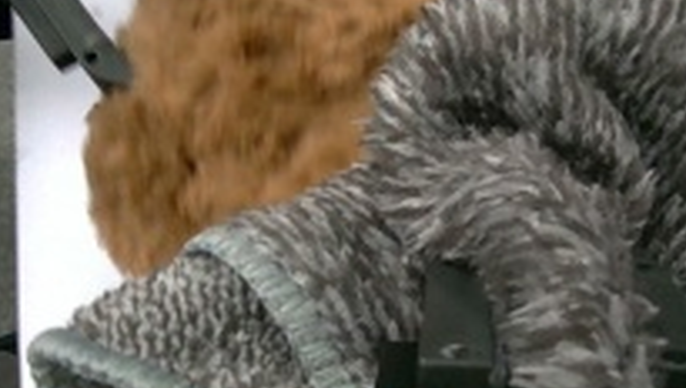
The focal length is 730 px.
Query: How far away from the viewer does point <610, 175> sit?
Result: approx. 0.093 m
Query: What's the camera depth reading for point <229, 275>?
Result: approx. 0.103 m
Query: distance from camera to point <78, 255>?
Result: approx. 0.291 m
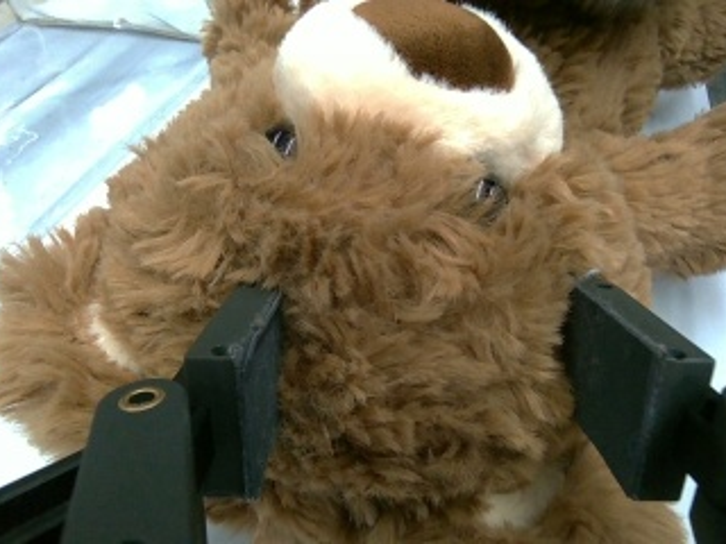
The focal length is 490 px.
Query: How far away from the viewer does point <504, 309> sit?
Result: approx. 0.086 m
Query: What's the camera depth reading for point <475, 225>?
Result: approx. 0.088 m
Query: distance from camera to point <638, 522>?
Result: approx. 0.084 m
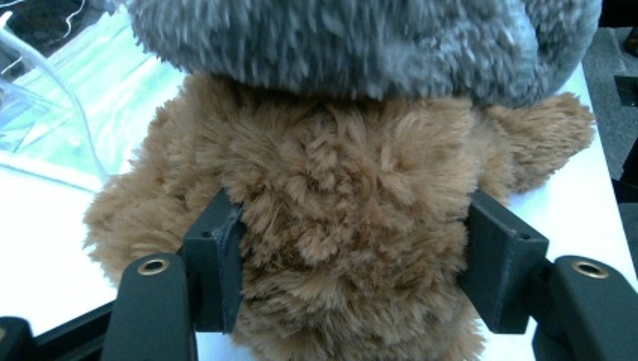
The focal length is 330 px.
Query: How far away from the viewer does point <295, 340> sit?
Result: approx. 0.082 m
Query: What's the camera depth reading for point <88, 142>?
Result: approx. 0.210 m
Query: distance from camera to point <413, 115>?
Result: approx. 0.075 m
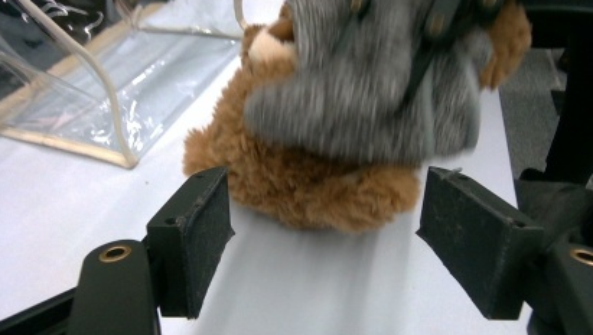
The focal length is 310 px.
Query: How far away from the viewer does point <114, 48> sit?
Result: approx. 0.441 m
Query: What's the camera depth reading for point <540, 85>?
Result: approx. 1.291 m
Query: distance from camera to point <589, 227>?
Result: approx. 0.310 m
